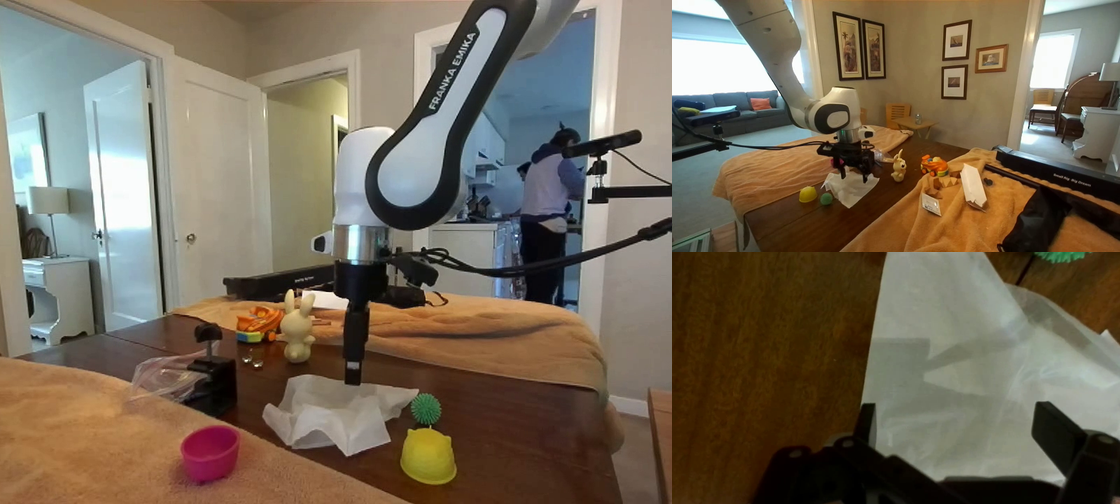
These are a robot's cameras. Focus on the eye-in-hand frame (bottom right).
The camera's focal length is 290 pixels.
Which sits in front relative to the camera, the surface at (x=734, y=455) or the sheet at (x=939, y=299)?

The sheet at (x=939, y=299).

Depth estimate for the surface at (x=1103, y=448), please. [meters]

About 0.11 m.

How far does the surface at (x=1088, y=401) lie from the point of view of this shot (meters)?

About 0.18 m.

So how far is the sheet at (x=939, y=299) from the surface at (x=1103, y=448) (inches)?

About 4 in.

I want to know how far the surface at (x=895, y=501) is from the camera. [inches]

About 3 in.

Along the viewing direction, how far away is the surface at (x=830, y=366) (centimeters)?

About 20 cm.

